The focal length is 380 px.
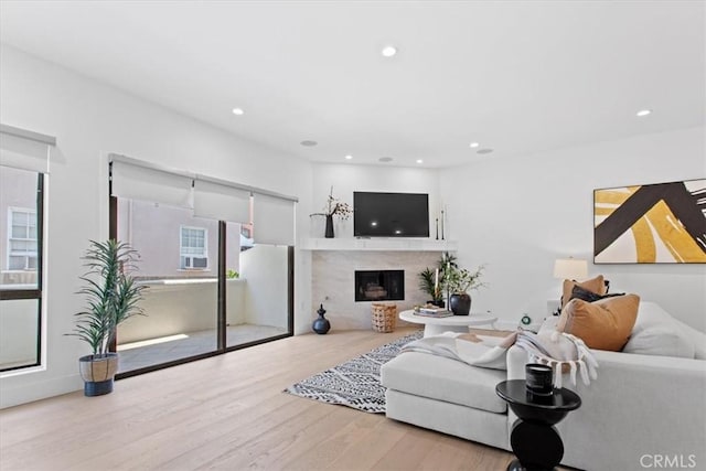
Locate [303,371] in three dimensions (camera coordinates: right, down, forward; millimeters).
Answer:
(-483, 1335, 3754)

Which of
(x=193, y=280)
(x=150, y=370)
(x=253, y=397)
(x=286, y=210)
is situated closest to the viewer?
(x=253, y=397)

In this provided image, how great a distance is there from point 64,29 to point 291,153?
10.7ft

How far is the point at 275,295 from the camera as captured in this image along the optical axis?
5.72 metres

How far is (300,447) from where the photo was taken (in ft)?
7.32

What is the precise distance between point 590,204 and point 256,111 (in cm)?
467

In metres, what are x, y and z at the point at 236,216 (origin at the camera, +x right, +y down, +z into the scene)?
(-1.45, -0.23, 4.75)

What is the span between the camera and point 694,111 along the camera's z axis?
4.22m

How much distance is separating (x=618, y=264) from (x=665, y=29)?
3342mm

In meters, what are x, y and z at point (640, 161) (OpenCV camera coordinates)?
(3.82, -0.98, 5.07)

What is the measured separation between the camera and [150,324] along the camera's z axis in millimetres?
4484

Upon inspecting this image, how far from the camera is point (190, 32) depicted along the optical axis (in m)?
2.70

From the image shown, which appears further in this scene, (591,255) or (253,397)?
(591,255)

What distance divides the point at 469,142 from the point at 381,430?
13.6 ft

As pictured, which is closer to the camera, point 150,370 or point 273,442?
point 273,442

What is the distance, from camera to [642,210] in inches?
197

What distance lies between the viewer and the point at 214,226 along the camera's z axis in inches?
186

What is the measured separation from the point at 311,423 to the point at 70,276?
2395 mm

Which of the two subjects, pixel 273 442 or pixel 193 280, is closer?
pixel 273 442

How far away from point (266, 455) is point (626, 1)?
3.51m

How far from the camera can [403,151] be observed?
18.9ft

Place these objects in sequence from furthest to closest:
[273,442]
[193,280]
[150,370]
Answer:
[193,280], [150,370], [273,442]

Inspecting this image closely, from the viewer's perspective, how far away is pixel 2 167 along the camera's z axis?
3000 millimetres
